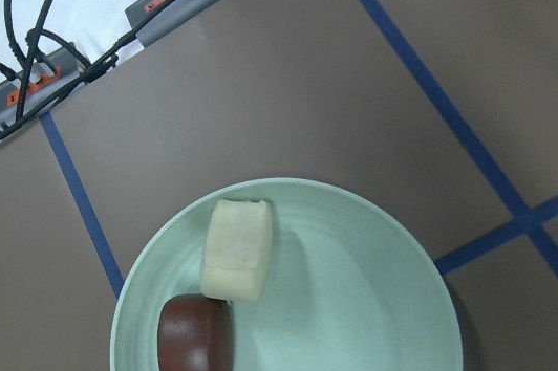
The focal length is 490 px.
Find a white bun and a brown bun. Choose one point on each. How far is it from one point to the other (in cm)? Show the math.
White bun: pixel (238, 248), depth ≈ 26.7 cm
Brown bun: pixel (195, 347), depth ≈ 26.6 cm
Difference across the image ≈ 5.9 cm
Depth difference = 26.7 − 26.6 = 0.1 cm
Total distance = √(difference across the image² + depth difference²) = √(5.9² + 0.1²) = 5.9 cm
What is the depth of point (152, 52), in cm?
35.7
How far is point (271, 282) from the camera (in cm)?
30.2
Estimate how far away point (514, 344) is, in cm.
26.7
